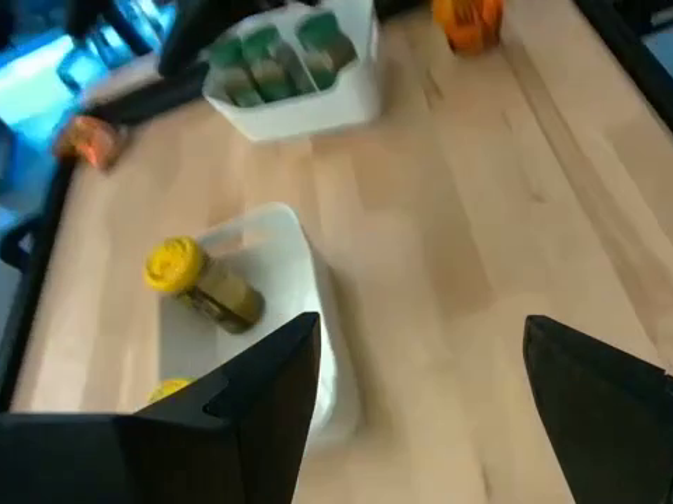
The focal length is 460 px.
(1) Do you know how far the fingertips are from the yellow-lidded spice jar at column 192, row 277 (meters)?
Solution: 0.287 m.
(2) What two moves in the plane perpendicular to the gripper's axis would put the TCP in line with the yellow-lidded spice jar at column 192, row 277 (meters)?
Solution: Left by 0.150 m, down by 0.081 m.
